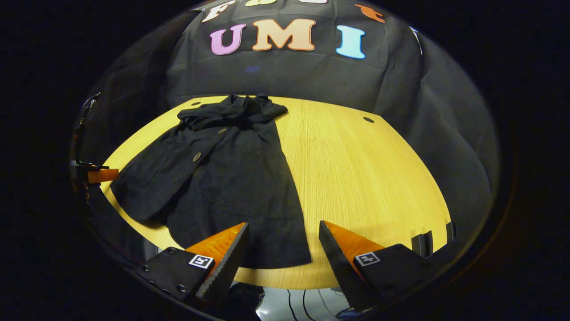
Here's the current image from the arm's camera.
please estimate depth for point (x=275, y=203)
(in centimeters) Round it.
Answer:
20 centimeters
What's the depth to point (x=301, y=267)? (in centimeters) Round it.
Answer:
14 centimeters
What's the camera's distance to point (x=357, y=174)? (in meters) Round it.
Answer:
0.26 meters
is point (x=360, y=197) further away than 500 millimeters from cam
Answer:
no
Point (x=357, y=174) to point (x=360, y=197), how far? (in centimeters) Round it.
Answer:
6 centimeters
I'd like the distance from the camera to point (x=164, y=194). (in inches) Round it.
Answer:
7 inches
